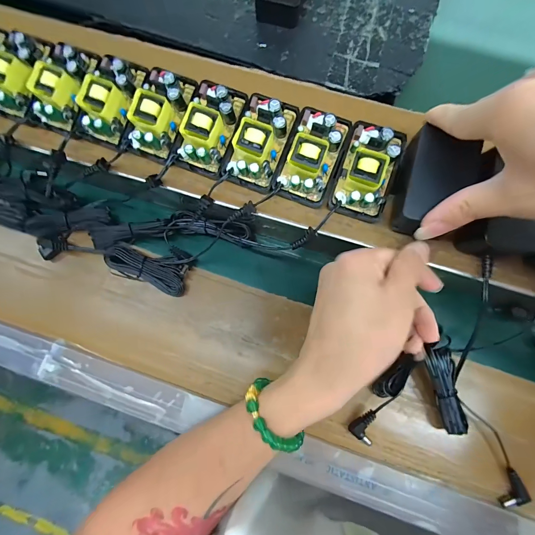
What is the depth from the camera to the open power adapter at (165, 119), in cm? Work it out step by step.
Edge pixels: (172, 73), (140, 152)
True size across the view ≈ 7.0 cm
Size in the image = √((172 − 140)² + (152 − 73)²) = 85 px
Focal length ≈ 290 px
Distance from the camera = focal length × true size / size in the image = 290 × 7.0 / 85 = 23.9 cm
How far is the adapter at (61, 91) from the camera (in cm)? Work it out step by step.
Edge pixels: (71, 46), (42, 124)
True size across the view ≈ 7.0 cm
Size in the image = √((71 − 42)² + (124 − 46)²) = 83 px
Distance from the camera = focal length × true size / size in the image = 290 × 7.0 / 83 = 24.5 cm
